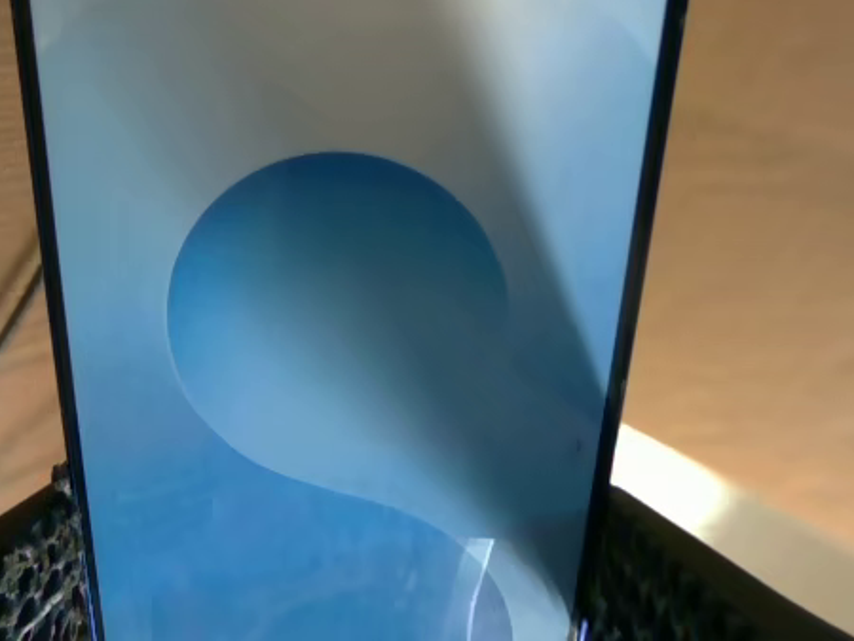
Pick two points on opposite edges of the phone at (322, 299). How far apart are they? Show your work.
Real size ≈ 7.7 cm
Edge pixels: (48, 299), (636, 299)
Size in pixels = 636 - 48 = 588 px
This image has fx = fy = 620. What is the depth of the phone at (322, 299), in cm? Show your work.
Distance = focal length × real size / size in pixels = 620 × 7.7 / 588 = 8.1 cm
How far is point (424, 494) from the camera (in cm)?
8.8
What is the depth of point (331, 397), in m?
0.083
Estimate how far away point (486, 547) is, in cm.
9.0
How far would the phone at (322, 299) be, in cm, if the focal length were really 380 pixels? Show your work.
Distance = focal length × real size / size in pixels = 380 × 7.7 / 588 = 5.0 cm
